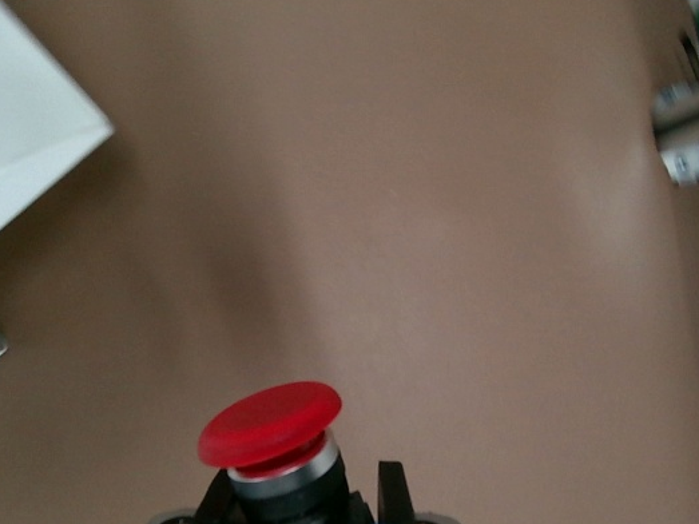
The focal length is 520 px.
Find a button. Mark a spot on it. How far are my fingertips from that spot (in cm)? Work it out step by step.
Where the fingertips would meet: pixel (316, 491), depth ~ 16.4 cm
Button: pixel (270, 423), depth ~ 12.7 cm
Forward = object depth - fingertip depth = 12.7 - 16.4 = -3.7 cm
Right of the fingertips ~ -0.9 cm
Down from the fingertips ~ -3.0 cm
Distance = sqrt(forward**2 + right**2 + down**2) = sqrt((-3.7)**2 + (-0.9)**2 + (-3.0)**2) = 4.8 cm
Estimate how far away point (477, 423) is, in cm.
44.1
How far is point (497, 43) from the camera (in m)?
0.424
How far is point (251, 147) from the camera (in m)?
0.415
